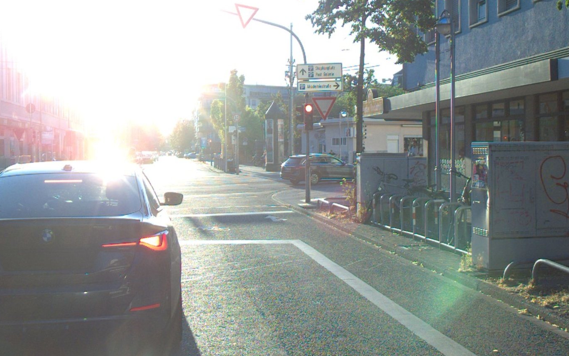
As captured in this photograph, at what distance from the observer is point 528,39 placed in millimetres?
17107

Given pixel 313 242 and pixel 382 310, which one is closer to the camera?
pixel 382 310

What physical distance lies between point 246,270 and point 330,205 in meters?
11.3

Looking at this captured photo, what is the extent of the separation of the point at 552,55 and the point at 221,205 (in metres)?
10.6

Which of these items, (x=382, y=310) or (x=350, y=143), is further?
(x=350, y=143)

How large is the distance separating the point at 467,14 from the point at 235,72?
39.8m

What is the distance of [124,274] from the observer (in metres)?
4.62

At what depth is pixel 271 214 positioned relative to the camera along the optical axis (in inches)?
709

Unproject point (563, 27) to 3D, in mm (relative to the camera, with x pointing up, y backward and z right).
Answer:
(3320, -15581, 6479)

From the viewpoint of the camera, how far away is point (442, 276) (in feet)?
29.6

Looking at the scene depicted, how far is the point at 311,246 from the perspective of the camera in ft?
38.0

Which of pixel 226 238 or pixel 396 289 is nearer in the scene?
pixel 396 289

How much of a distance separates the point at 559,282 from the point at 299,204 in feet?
44.0

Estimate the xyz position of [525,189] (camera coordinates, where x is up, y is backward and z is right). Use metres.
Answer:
(-0.14, -8.91, 3.17)

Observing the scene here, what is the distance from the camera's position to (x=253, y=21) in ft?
70.0

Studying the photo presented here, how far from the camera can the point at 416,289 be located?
8064 millimetres

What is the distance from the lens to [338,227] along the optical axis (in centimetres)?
1506

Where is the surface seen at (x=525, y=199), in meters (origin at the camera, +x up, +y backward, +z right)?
(-0.27, -8.91, 3.17)

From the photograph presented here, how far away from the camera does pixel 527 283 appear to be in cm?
799

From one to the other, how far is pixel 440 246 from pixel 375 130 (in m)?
46.7

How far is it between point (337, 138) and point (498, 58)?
39.7 metres

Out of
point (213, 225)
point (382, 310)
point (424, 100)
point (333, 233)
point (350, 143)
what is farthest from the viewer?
point (350, 143)

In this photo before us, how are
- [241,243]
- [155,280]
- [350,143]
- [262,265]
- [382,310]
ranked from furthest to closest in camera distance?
[350,143]
[241,243]
[262,265]
[382,310]
[155,280]
